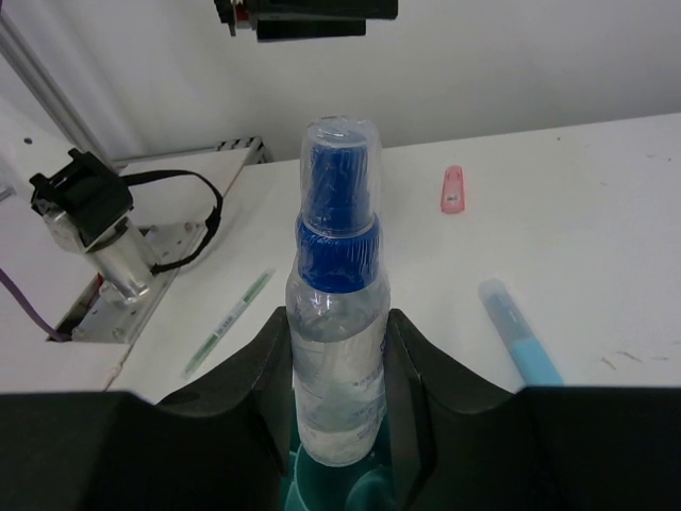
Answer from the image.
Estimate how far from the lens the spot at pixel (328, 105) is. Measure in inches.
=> 27.5 inches
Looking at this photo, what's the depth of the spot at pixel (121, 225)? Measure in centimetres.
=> 48.2 centimetres
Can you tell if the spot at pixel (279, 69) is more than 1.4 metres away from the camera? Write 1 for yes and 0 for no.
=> 0
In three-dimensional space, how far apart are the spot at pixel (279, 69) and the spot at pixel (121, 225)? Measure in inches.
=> 14.2 inches
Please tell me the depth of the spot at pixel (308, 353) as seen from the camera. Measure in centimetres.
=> 12.3 centimetres
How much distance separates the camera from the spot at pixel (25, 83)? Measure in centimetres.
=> 67.5 centimetres
